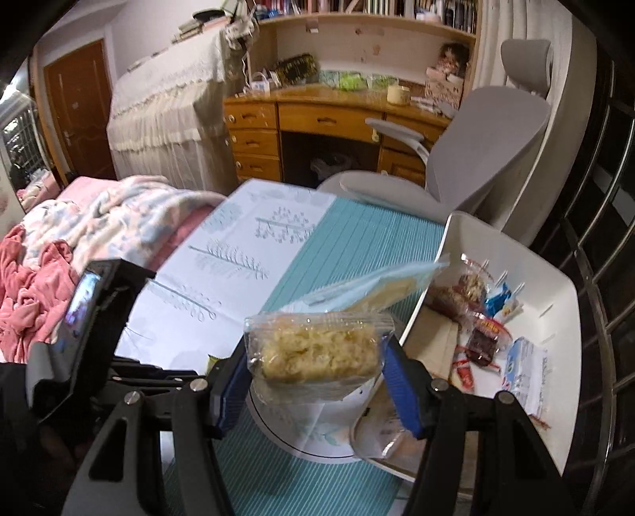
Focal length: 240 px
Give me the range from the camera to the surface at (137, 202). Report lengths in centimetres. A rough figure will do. The camera is 67cm from the surface at (137, 202).
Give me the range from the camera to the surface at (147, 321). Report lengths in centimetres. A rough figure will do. The camera is 29cm from the surface at (147, 321).
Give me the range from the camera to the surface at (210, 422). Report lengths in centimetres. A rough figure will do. The camera is 6cm from the surface at (210, 422).
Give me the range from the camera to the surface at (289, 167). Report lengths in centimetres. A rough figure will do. The camera is 125cm from the surface at (289, 167).
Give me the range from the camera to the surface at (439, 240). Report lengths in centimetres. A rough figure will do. The camera is 38cm from the surface at (439, 240).
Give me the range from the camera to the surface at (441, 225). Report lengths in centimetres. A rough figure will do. The camera is 41cm from the surface at (441, 225).
